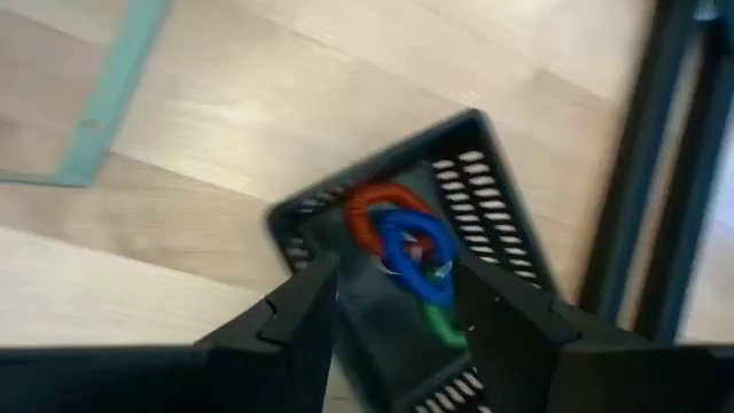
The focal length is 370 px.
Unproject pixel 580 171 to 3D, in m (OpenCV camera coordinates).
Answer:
(0.151, -0.023, 0.259)

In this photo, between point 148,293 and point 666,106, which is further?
point 666,106

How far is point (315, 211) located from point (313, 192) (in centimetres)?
4.9

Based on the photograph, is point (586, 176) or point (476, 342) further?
point (586, 176)

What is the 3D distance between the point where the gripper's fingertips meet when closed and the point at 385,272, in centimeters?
10.9

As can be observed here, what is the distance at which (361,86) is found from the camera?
8.50 inches

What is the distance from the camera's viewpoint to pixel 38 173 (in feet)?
0.57

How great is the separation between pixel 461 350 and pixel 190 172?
0.19 metres

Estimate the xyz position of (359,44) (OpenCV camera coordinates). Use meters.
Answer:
(-0.003, -0.093, 0.215)

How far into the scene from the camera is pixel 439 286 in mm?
206

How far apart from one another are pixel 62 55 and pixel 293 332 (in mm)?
198

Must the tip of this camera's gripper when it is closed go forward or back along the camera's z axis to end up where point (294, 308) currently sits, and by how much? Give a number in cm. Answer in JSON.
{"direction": "back", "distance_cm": 3.9}

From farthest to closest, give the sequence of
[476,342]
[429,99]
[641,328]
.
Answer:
1. [641,328]
2. [429,99]
3. [476,342]

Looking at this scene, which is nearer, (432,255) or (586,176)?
(432,255)

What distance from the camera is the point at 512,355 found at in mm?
73

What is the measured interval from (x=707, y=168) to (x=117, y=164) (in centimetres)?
38.2

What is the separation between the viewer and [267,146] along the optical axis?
0.20m

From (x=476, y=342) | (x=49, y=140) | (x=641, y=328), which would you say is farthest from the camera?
(x=641, y=328)

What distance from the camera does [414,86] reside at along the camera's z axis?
0.23 meters

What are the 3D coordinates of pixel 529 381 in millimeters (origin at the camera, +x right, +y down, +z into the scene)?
(30, 32, 68)

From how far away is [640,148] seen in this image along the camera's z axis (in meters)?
0.26

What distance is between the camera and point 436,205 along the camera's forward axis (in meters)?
0.23

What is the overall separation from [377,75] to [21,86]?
0.574ft

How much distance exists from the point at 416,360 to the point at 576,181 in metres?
0.16

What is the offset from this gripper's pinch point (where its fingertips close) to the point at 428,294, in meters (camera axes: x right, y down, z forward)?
(0.024, 0.030, 0.093)

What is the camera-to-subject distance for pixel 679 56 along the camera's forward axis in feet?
0.86

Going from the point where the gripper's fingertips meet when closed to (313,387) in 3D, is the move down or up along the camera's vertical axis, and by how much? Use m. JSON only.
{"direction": "down", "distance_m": 0.019}
